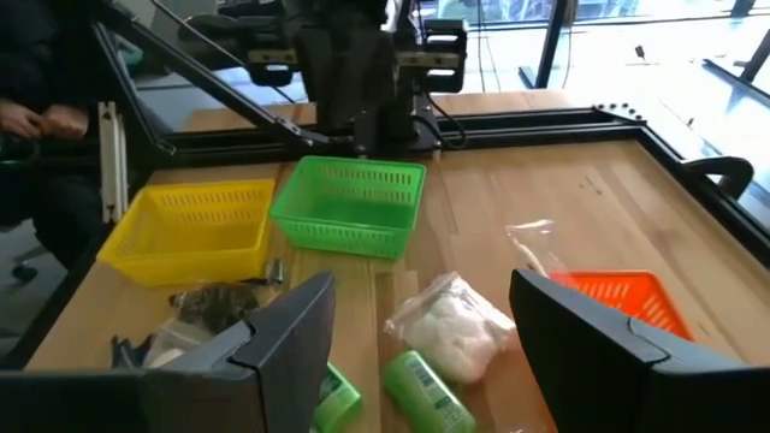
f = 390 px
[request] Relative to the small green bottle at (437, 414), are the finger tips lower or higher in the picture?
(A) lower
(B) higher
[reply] (B) higher
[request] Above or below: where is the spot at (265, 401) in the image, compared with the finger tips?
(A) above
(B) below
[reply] (B) below
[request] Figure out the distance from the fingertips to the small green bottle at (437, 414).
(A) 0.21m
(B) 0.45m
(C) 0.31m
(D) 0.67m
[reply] (A) 0.21m
